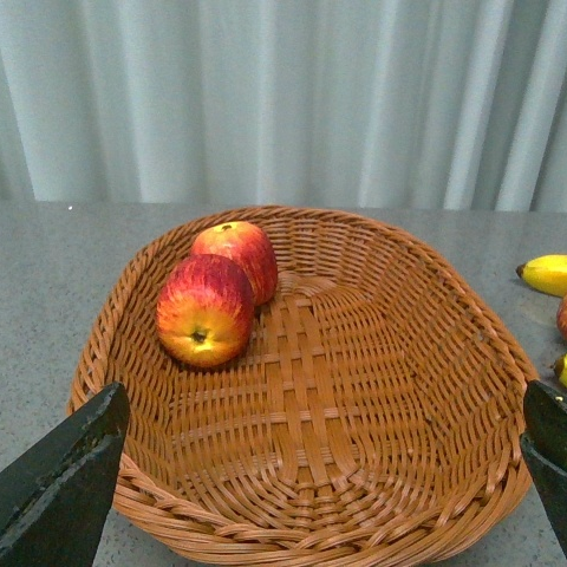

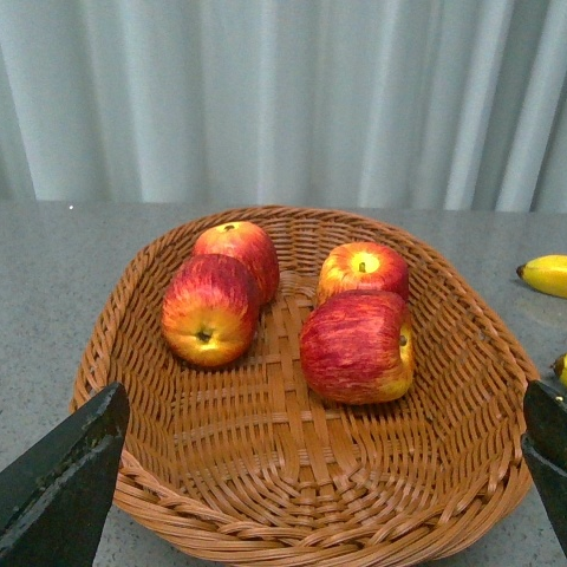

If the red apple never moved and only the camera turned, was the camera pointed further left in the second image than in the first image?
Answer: Yes
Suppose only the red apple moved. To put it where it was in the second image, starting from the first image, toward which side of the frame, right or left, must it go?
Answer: Right
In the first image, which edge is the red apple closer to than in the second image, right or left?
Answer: Left
